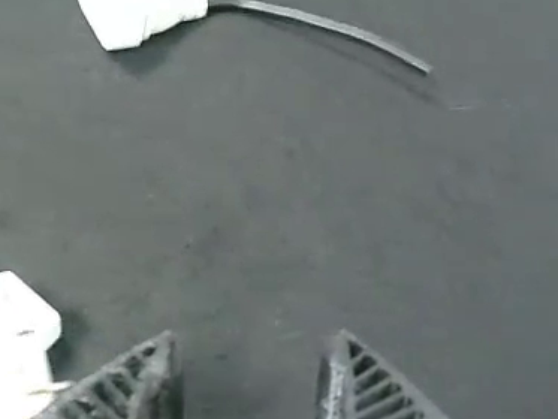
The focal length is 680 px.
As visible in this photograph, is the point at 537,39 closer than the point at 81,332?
No

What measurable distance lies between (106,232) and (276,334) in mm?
81

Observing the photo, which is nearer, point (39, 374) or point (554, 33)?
point (39, 374)

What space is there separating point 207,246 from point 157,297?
3.0 centimetres

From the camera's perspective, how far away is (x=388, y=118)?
31.7 centimetres

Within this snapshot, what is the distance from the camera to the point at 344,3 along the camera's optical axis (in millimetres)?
358

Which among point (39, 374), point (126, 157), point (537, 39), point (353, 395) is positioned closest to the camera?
point (353, 395)

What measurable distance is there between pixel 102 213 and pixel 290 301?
0.09m

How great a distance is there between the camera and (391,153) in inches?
12.06

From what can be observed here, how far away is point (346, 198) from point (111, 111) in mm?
114

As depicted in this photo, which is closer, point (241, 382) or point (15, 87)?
point (241, 382)

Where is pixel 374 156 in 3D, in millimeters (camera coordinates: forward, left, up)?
(305, -42, 23)

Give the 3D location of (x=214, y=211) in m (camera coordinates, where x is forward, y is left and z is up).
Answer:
(0.283, 0.027, -0.001)

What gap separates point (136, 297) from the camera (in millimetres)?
259

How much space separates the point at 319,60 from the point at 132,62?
0.295 feet

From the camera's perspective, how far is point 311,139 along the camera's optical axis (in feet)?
1.01

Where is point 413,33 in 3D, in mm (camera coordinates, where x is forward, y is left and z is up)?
(348, -66, 86)

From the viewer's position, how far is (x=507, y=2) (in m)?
0.36

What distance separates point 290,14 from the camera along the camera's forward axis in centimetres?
34.8

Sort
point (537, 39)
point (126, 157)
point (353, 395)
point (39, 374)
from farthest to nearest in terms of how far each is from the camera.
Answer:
point (537, 39), point (126, 157), point (39, 374), point (353, 395)

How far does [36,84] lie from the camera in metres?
0.32

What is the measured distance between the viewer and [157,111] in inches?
12.25
